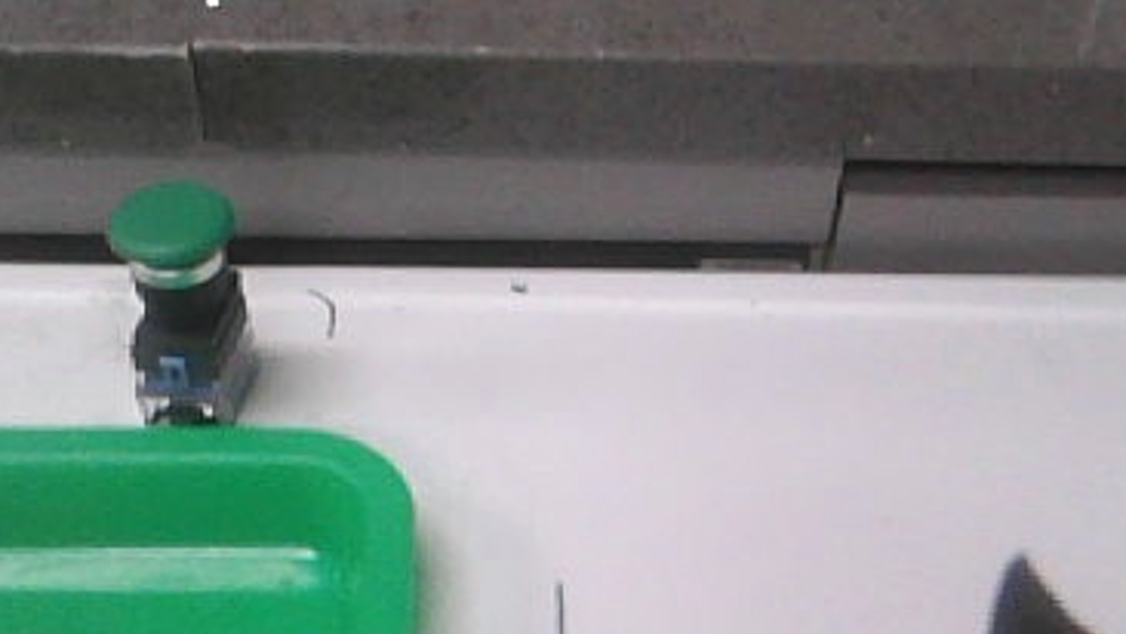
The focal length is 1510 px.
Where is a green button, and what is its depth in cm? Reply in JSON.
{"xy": [170, 226], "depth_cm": 46.4}
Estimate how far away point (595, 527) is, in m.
0.474
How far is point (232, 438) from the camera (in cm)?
45.5
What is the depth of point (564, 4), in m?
0.532
